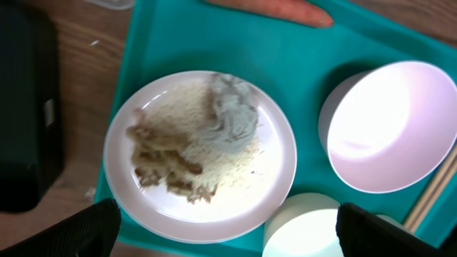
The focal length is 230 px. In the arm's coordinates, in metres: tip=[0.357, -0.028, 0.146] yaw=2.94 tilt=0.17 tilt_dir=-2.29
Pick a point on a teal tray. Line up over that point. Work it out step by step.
Teal tray: at (189, 35)
Going straight down, the gripper lands at: (217, 133)
Error right in the picture ≈ -0.023 m
Error up in the picture ≈ 0.079 m
Picture right, in the arm's axes = (cos(yaw), sin(yaw)) = (cos(2.94), sin(2.94)) = (-0.980, 0.200)
Picture up, in the arm's axes = (-sin(yaw), cos(yaw)) = (-0.200, -0.980)
Move = error right × picture right + error up × picture up = -0.023 × (-0.980, 0.200) + 0.079 × (-0.200, -0.980) = (0.007, -0.082) m
Goal = tip + move = (0.357, -0.028) + (0.007, -0.082) = (0.364, -0.110) m
Distance to move = √(0.007² + (-0.082)²) = 0.082 m
Lined up to begin with (within 0.02 m)? 0.082 ≥ 0.02, so no
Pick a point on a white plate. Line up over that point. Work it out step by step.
White plate: at (202, 223)
Going straight down, the gripper lands at: (217, 133)
Error right in the picture ≈ -0.016 m
Error up in the picture ≈ -0.120 m
Picture right, in the arm's axes = (cos(yaw), sin(yaw)) = (cos(2.94), sin(2.94)) = (-0.980, 0.200)
Picture up, in the arm's axes = (-sin(yaw), cos(yaw)) = (-0.200, -0.980)
Move = error right × picture right + error up × picture up = -0.016 × (-0.980, 0.200) + (-0.120) × (-0.200, -0.980) = (0.040, 0.114) m
Goal = tip + move = (0.357, -0.028) + (0.040, 0.114) = (0.397, 0.086) m
Distance to move = √(0.040² + 0.114²) = 0.121 m
Lined up to begin with (within 0.02 m)? 0.121 ≥ 0.02, so no
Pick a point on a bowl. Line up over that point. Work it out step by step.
Bowl: at (388, 118)
Going straight down, the gripper lands at: (217, 133)
Error right in the picture ≈ 0.177 m
Error up in the picture ≈ 0.003 m
Picture right, in the arm's axes = (cos(yaw), sin(yaw)) = (cos(2.94), sin(2.94)) = (-0.980, 0.200)
Picture up, in the arm's axes = (-sin(yaw), cos(yaw)) = (-0.200, -0.980)
Move = error right × picture right + error up × picture up = 0.177 × (-0.980, 0.200) + 0.003 × (-0.200, -0.980) = (-0.174, 0.032) m
Goal = tip + move = (0.357, -0.028) + (-0.174, 0.032) = (0.183, 0.004) m
Distance to move = √((-0.174)² + 0.032²) = 0.177 m
Lined up to begin with (within 0.02 m)? 0.177 ≥ 0.02, so no
